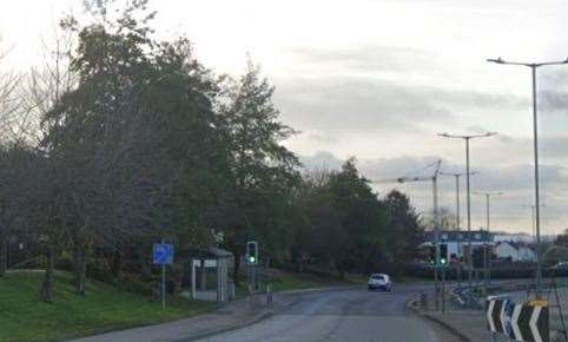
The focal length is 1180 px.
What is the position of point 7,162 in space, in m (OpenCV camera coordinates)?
(-10.96, -0.35, 45.99)

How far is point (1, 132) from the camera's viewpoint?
47.3 meters

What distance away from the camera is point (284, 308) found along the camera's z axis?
6713cm

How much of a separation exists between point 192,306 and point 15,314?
773 inches

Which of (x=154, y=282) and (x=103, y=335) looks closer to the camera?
(x=103, y=335)

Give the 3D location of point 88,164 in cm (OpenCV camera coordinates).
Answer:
(-805, -27, 4821)

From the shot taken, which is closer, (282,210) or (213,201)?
(213,201)

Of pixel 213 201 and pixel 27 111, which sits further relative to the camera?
pixel 213 201

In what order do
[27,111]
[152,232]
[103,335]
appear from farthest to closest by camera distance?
[152,232] → [27,111] → [103,335]

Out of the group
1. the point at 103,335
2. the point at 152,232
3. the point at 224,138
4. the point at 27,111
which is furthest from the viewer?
the point at 224,138

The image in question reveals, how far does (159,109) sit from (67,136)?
12.3 meters

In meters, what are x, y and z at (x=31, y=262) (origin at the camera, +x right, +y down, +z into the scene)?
(-14.70, 5.33, 67.56)

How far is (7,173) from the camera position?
45774mm

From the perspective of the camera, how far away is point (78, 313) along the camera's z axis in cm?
4659

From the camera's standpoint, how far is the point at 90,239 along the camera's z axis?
52.7m

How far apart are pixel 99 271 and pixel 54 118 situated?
56.9ft

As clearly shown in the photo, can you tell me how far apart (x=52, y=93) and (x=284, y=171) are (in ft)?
100

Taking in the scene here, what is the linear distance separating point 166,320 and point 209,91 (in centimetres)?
2084

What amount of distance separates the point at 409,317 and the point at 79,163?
59.0ft

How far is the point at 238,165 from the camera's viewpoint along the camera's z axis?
245ft

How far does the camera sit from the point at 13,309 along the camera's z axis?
142ft

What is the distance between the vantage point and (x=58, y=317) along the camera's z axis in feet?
146

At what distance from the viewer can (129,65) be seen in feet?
199
